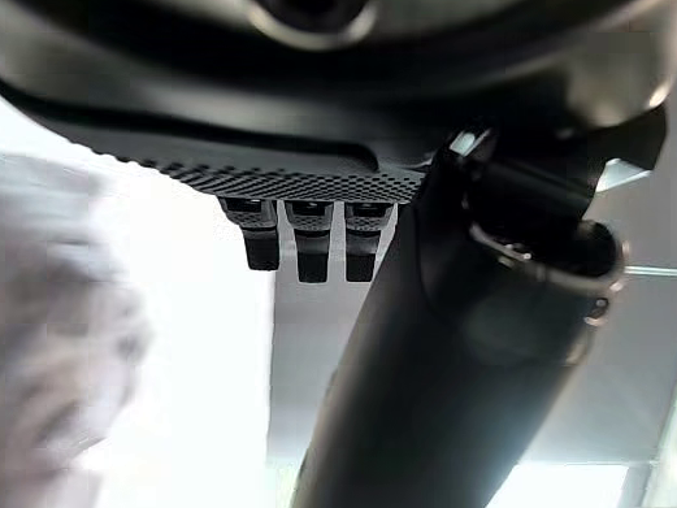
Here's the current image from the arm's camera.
Prompt: I'm trying to tell which is farther from the camera, the spot at (409, 92) or the spot at (7, 212).
Response: The spot at (7, 212).

Prompt: I'd like to know the distance between the spot at (7, 212) and the spot at (307, 499). Answer in cm. No need to be exact.
Response: 20 centimeters.

Prompt: What's the depth of the spot at (385, 435) in this frame, in cm? No need to be exact.
Response: 7 centimeters.

Prompt: what depth is the spot at (307, 499) at
Answer in cm. No need to be exact.
Response: 8 centimeters.

Prompt: Work out how far the spot at (403, 252) is from the spot at (385, 435). Answer in cm. No need to be exact.
Response: 3 centimeters.

Prompt: what is distance of the spot at (409, 494) to the camera
Answer in cm. No need to be exact.
Response: 7 centimeters.

